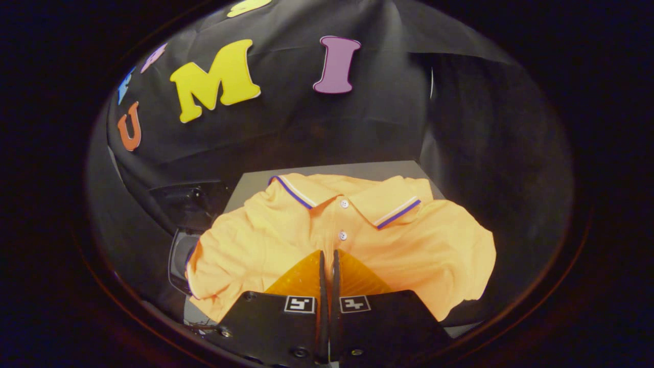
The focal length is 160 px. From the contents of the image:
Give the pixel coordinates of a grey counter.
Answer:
(388, 171)

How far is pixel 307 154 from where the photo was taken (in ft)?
2.226

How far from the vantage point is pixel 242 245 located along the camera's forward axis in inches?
6.17

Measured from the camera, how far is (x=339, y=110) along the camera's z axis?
0.556 m

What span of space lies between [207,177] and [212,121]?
33.4cm

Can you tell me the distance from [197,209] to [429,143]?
0.785 metres

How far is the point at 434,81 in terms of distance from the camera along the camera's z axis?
35.1 centimetres

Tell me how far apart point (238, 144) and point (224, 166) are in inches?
5.97

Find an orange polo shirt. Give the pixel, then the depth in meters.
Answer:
(434, 250), 0.130 meters

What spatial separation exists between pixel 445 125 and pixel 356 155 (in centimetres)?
41.6

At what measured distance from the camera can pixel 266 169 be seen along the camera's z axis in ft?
2.263

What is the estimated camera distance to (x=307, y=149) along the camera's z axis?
659mm

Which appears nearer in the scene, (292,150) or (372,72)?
(372,72)

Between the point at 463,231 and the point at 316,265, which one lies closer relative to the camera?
the point at 316,265

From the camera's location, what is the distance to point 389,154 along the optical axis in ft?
2.080

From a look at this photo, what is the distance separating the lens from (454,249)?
0.124m

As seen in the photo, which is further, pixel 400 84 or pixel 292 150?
pixel 292 150

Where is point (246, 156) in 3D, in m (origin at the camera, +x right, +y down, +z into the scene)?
(-0.356, -0.143, 0.614)

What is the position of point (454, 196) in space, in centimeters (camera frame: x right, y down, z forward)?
(42.1, 4.1, 44.4)
